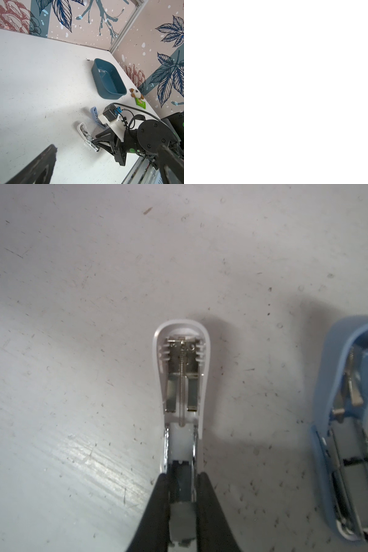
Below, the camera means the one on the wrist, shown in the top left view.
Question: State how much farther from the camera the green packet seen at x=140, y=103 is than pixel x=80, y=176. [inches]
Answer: around 13.5 inches

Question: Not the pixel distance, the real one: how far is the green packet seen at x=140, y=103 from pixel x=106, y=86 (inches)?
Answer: around 10.2 inches

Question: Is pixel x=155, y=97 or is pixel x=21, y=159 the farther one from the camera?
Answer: pixel x=155, y=97

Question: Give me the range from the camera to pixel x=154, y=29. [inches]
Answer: around 26.1 inches

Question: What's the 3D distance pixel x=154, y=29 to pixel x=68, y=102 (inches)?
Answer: around 28.8 inches

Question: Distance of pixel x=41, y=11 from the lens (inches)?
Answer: around 21.3 inches

